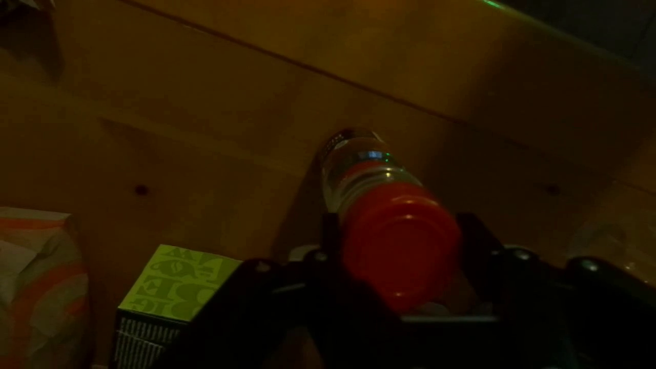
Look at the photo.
far object the surface at (187, 92) vs the lid at (402, 251): the surface at (187, 92)
viewer distance to the surface at (356, 33): 0.26 m
Distance (the lid at (402, 251), the surface at (187, 92)): 0.19 m
depth to the surface at (21, 187): 0.28 m
depth reading for the surface at (537, 243): 0.33 m
